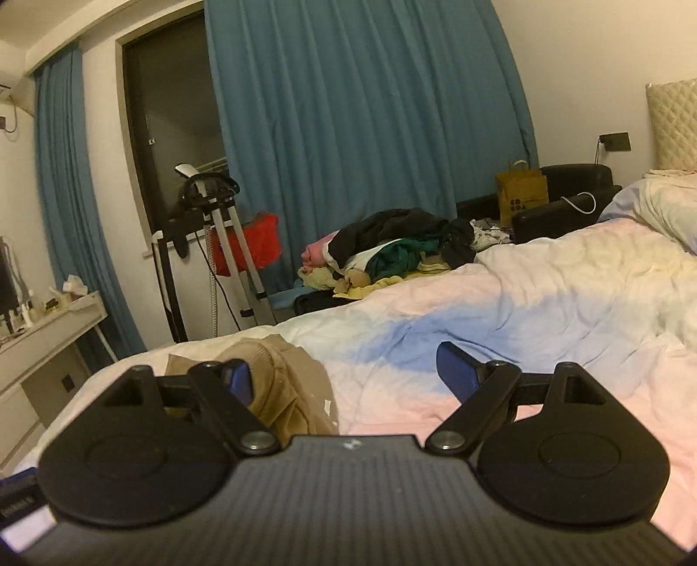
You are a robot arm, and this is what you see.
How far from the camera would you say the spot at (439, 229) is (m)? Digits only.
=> 1.276
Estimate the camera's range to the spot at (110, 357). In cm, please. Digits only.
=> 145.0
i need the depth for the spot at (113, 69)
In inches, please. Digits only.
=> 50.6
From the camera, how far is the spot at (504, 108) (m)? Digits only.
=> 1.615
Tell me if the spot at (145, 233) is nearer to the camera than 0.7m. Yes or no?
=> No.
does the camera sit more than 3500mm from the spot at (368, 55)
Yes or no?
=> No.
